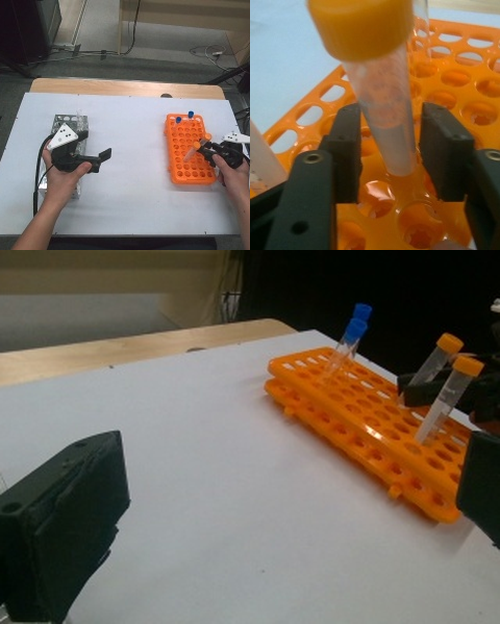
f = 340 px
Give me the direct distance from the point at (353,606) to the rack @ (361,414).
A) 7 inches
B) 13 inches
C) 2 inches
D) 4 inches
A
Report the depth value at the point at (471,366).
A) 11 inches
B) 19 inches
A
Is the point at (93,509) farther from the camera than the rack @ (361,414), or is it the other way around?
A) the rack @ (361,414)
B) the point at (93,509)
A
